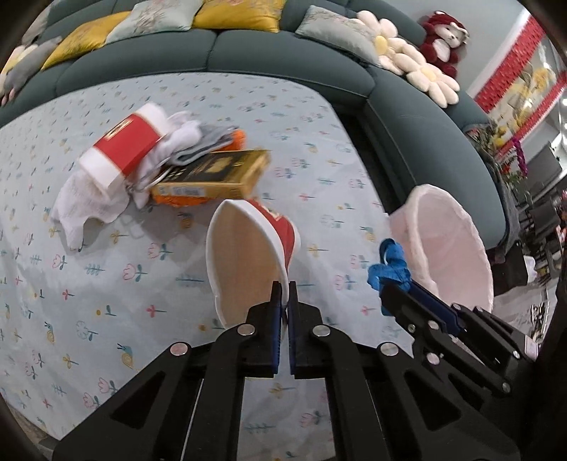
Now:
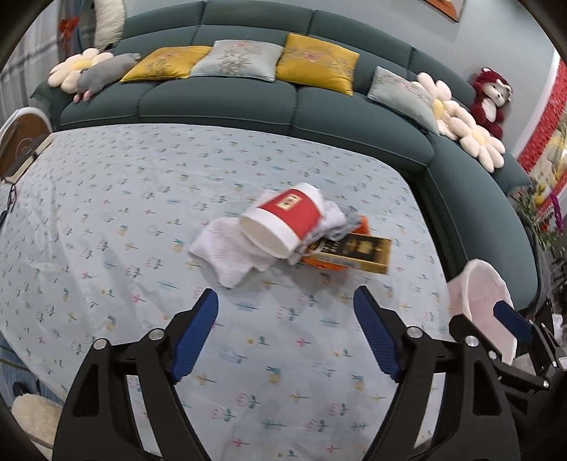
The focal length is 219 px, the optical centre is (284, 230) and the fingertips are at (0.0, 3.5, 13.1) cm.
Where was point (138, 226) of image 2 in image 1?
[22, 204]
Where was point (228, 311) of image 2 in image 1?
[77, 277]
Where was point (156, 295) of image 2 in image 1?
[28, 273]
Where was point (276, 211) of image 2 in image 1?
[101, 145]
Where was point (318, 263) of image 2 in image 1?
[169, 200]
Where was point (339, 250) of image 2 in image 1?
[183, 175]
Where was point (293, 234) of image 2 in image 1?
[112, 167]
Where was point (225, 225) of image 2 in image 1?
[78, 178]
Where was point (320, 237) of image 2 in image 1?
[162, 164]
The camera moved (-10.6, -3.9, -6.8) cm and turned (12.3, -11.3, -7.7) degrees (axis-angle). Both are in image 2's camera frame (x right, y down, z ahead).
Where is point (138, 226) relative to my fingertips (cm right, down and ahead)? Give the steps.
Match in image 1: (22, 204)
Lens distortion: too large to triangulate
Estimated depth ≈ 26.1 cm
Right of the camera ≈ -20.7 cm
Down from the camera ≈ -0.6 cm
From the fingertips = (right, down, depth) - fingertips = (-20.7, -0.6, 26.1) - (0.0, 3.5, 13.1) = (-20.7, -4.1, 13.0) cm
If I closed now, would that point be between the fingertips? no
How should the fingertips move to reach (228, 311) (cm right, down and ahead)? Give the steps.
Match in image 1: (77, 277)
Lens distortion: too large to triangulate
Estimated depth ≈ 22.2 cm
Right of the camera ≈ -6.1 cm
Down from the camera ≈ 8.8 cm
From the fingertips = (right, down, depth) - fingertips = (-6.1, 8.8, 22.2) - (0.0, 3.5, 13.1) = (-6.1, 5.3, 9.1) cm
If I closed now, would that point be between the fingertips? no
